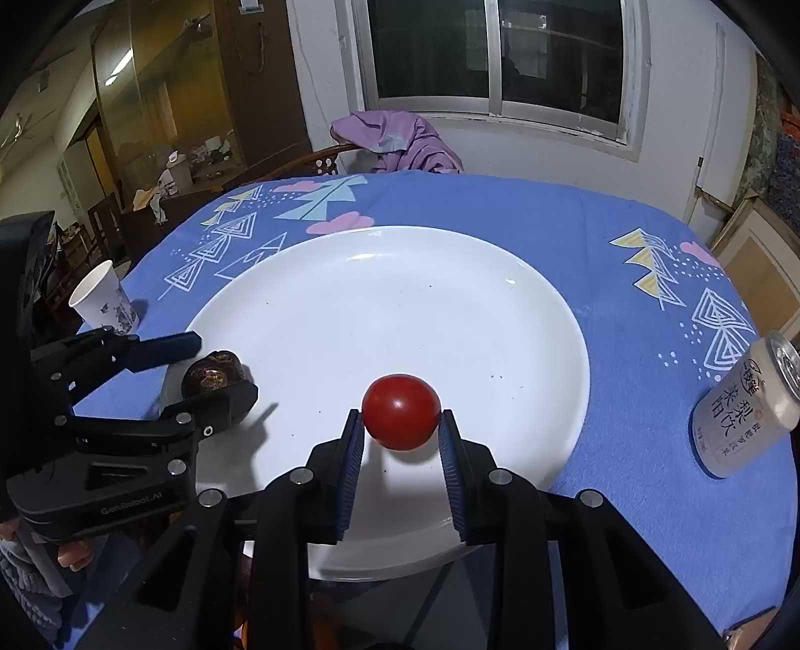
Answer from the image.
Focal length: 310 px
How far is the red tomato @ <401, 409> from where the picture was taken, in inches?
4.2
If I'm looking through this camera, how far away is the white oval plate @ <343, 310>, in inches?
9.0
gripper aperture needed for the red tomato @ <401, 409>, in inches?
1.1
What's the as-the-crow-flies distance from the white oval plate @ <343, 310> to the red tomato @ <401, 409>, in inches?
5.4
